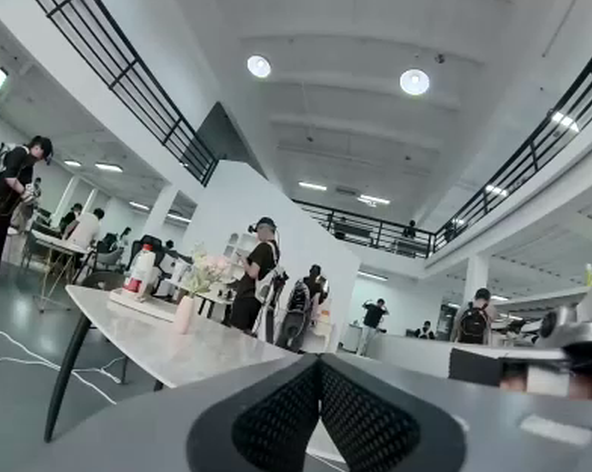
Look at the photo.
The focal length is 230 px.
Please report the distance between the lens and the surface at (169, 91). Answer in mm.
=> Around 3812 mm.
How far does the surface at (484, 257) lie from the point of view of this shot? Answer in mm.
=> Around 2757 mm.
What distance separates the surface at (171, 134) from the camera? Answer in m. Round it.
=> Around 4.11 m.
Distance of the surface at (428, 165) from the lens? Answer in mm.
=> Around 5922 mm.
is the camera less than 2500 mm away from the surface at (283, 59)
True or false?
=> False.
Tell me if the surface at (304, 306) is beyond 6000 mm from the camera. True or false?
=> False.
